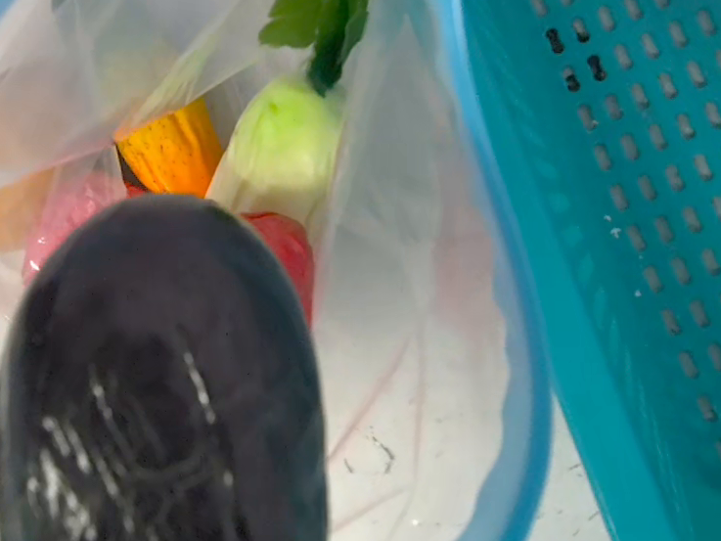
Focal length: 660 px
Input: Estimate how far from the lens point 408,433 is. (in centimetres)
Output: 29.4cm
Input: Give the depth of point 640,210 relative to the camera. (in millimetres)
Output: 285mm
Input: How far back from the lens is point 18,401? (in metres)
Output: 0.059m
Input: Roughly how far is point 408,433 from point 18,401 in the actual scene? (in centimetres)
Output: 24.6cm
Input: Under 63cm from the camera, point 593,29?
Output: yes
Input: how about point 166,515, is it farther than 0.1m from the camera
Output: no
